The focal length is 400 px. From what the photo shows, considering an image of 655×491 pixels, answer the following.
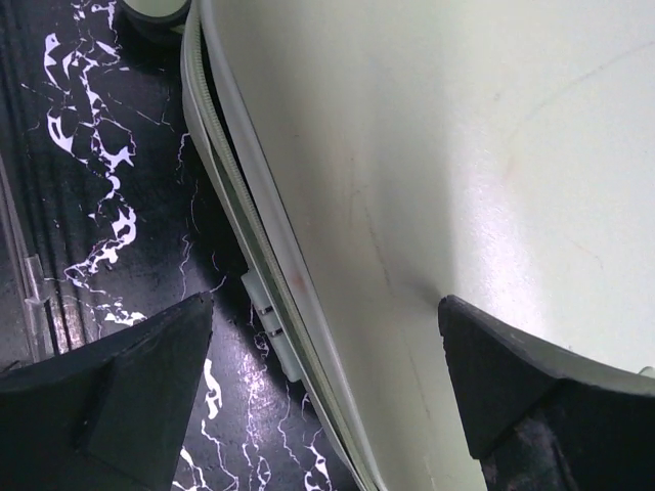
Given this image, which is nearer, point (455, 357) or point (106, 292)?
point (455, 357)

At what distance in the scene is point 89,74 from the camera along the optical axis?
0.278 m

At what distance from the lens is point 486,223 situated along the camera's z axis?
156 mm

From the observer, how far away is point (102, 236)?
0.942 feet

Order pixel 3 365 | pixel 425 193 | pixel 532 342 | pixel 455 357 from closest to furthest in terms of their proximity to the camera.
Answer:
pixel 532 342 < pixel 455 357 < pixel 425 193 < pixel 3 365

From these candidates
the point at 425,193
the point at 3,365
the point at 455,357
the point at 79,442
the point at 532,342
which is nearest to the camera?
the point at 79,442

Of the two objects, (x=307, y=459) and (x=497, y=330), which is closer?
(x=497, y=330)

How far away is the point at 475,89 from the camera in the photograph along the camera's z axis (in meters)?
0.147

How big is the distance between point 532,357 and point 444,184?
81mm

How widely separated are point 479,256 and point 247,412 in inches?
10.42

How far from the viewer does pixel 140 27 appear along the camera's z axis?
0.276 meters

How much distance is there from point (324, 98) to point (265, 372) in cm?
26.5

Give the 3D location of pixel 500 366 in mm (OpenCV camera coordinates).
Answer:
(41, 28, 95)

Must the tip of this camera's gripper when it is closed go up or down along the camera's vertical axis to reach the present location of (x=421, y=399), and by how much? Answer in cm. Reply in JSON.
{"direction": "down", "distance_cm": 4.6}

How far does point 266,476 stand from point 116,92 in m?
0.338

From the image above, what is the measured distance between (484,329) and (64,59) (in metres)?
0.317

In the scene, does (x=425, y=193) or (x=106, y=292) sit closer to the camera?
(x=425, y=193)

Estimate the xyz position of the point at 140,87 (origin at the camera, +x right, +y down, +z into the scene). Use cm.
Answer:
(-13.9, -12.0, 29.2)

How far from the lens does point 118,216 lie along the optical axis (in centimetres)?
29.1

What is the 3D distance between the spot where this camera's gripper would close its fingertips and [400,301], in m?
0.034

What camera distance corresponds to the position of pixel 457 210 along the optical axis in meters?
0.153

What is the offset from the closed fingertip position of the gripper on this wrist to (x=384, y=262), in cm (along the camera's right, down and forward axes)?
(2.4, -1.4, 1.0)

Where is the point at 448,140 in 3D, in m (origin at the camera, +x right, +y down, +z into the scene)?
(0.045, -0.041, 0.148)

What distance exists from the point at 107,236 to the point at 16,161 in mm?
73

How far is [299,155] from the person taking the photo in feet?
0.510

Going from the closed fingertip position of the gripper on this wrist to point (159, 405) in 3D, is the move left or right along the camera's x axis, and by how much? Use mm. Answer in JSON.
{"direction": "left", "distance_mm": 42}

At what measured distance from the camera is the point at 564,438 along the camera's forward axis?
2.74 inches
